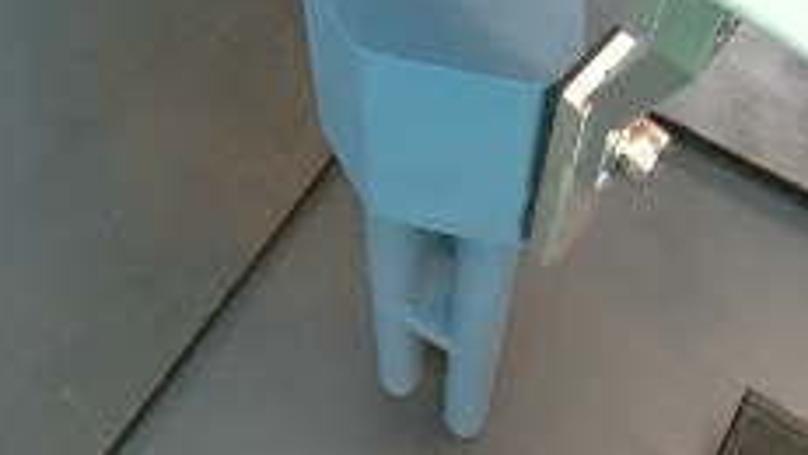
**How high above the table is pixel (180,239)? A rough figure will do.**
1 in.

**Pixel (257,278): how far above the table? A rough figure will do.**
0 in.

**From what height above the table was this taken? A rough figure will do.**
9 in.

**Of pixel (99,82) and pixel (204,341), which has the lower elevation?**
Pixel (204,341).

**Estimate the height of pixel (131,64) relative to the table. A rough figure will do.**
3 in.

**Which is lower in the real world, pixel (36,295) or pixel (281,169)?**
Pixel (281,169).

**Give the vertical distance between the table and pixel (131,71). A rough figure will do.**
3 in.

